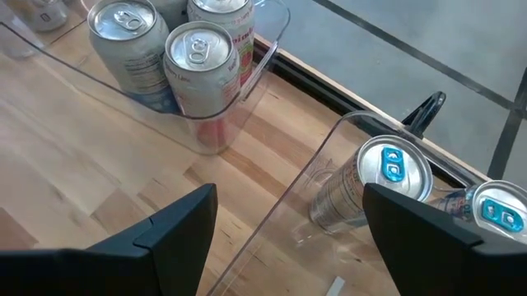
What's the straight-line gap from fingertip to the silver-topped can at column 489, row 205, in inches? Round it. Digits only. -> 6
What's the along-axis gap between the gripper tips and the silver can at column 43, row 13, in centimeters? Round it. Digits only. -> 28
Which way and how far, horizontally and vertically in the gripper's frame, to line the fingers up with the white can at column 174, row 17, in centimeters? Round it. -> left: 10, then up: 8
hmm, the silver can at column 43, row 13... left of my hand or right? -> left
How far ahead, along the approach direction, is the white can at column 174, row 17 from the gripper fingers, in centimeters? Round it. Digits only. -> 19
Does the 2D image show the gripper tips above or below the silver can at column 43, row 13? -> below
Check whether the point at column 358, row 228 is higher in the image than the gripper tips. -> no
